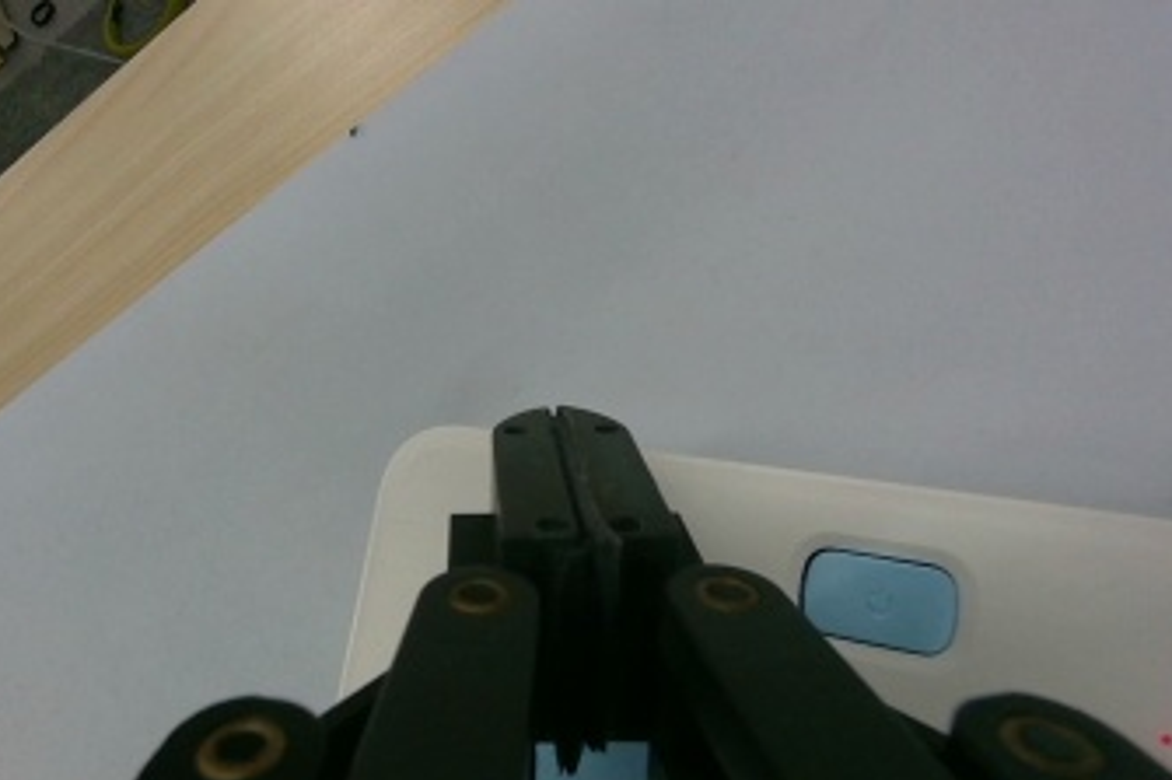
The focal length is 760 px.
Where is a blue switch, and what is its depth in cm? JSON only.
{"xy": [876, 599], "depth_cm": 9.7}
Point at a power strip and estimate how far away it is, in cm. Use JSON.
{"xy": [1093, 589], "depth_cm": 9.0}
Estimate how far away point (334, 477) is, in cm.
16.1
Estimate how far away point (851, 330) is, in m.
0.13
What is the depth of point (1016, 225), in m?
0.13
